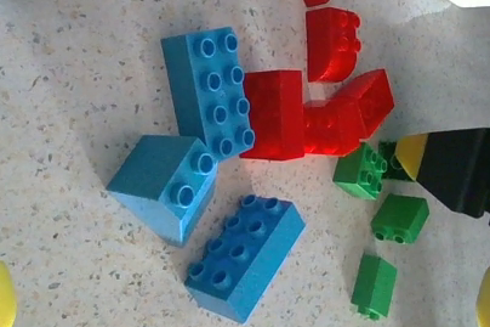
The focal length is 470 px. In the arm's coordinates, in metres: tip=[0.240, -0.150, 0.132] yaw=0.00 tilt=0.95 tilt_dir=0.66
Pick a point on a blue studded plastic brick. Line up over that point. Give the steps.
Blue studded plastic brick: at (241, 260)
Going straight down, the gripper lands at: (3, 214)
Offset right in the picture ≈ 0.102 m
Offset up in the picture ≈ -0.030 m
Picture right, in the arm's axes = (cos(yaw), sin(yaw)) = (cos(0.00), sin(0.00)) = (1.000, 0.000)
Picture up, in the arm's axes = (-sin(yaw), cos(yaw)) = (0.000, 1.000)
Move = offset right × picture right + offset up × picture up = 0.102 × (1.000, 0.000) + (-0.030) × (0.000, 1.000) = (0.102, -0.030) m
Target = tip + move = (0.240, -0.150) + (0.102, -0.030) = (0.342, -0.180) m
Length of the move = √(0.102² + (-0.030)²) = 0.106 m
Lined up before moving (within 0.02 m)? 0.106 ≥ 0.02, so no
